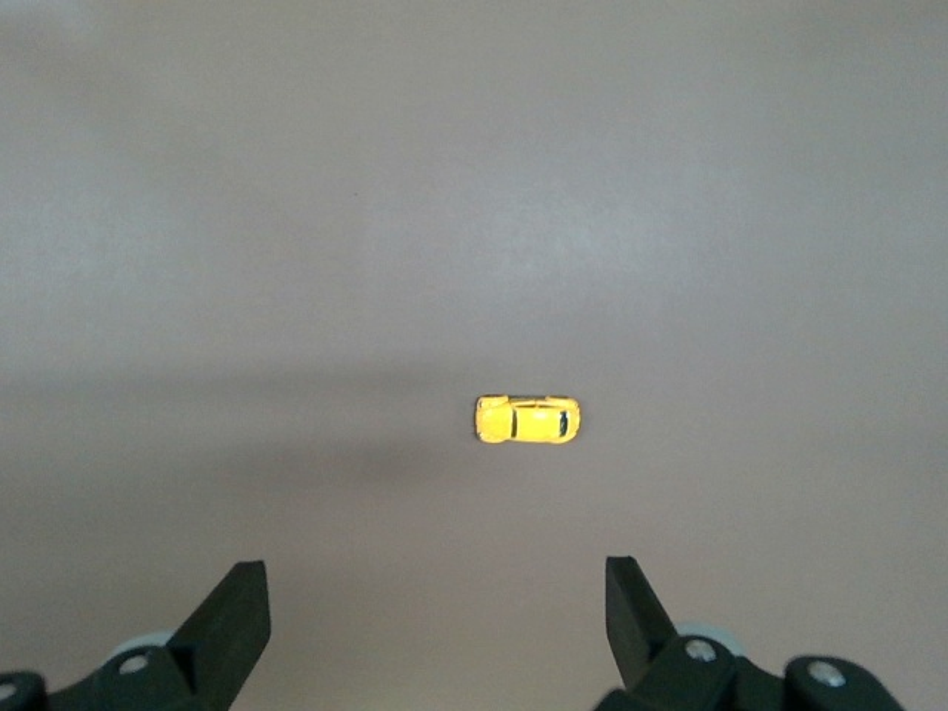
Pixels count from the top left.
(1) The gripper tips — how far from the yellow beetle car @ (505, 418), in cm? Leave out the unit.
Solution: 41.4
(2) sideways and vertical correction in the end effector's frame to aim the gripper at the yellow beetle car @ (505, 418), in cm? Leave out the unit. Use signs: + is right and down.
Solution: [4.3, 4.9]
